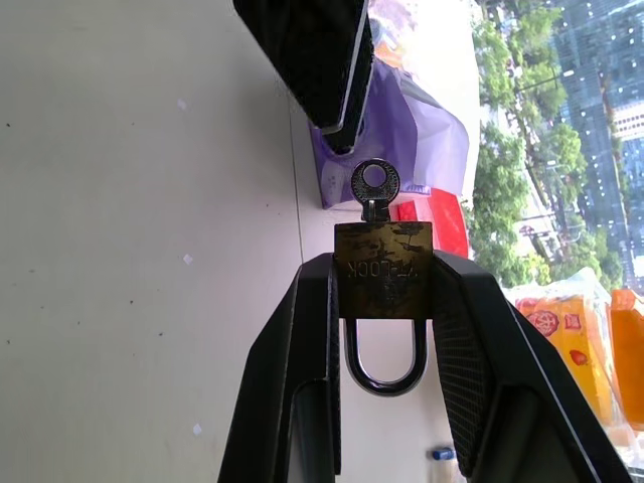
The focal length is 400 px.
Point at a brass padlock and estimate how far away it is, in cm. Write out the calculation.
Position in the image: (383, 256)
Opposite edges: (383, 161), (383, 394)
Span in pixels = 394 - 161 = 233 px
True span ~ 6.1 cm
Depth = focal length * true span / span in pixels = 400 * 6.1 / 233 = 10.5 cm
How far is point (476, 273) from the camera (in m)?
0.08
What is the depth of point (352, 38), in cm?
9.2
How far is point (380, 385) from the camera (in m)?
0.10
